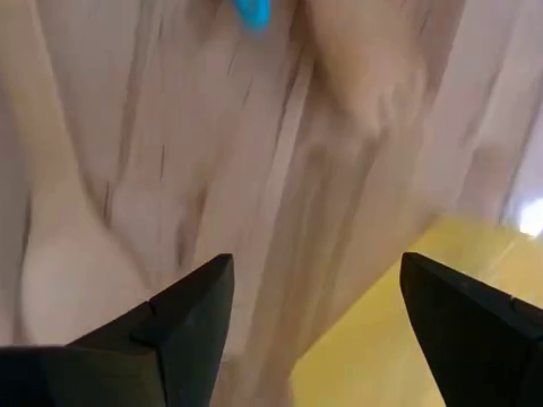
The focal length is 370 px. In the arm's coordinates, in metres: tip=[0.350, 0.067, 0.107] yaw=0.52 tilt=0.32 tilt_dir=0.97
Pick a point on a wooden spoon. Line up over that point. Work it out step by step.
Wooden spoon: at (82, 284)
Spot straight below the gripper: (248, 191)
Error right in the image ≈ -0.096 m
Error up in the image ≈ -0.047 m
Image right, in the arm's axes = (cos(yaw), sin(yaw)) = (cos(0.52), sin(0.52)) = (0.868, 0.497)
Image up, in the arm's axes = (-sin(yaw), cos(yaw)) = (-0.497, 0.868)
Move = error right × image right + error up × image up = -0.096 × (0.868, 0.497) + (-0.047) × (-0.497, 0.868) = (-0.060, -0.089) m
Goal = tip + move = (0.350, 0.067) + (-0.060, -0.089) = (0.290, -0.022) m
Distance to move = √((-0.060)² + (-0.089)²) = 0.107 m
Lined up before moving (within 0.02 m)? 0.107 ≥ 0.02, so no
